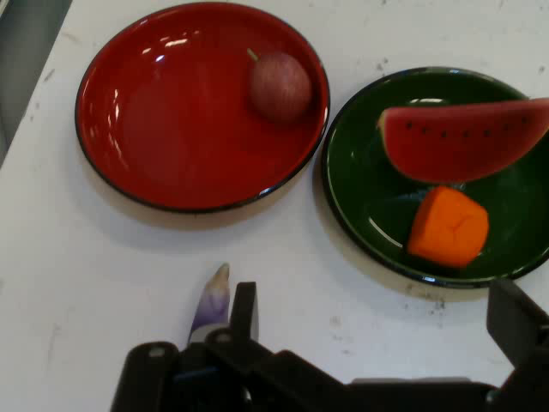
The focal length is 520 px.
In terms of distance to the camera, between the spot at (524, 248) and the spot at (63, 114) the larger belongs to the spot at (63, 114).
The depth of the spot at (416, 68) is 20.2 inches.
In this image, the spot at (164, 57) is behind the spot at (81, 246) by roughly 3.2 inches.
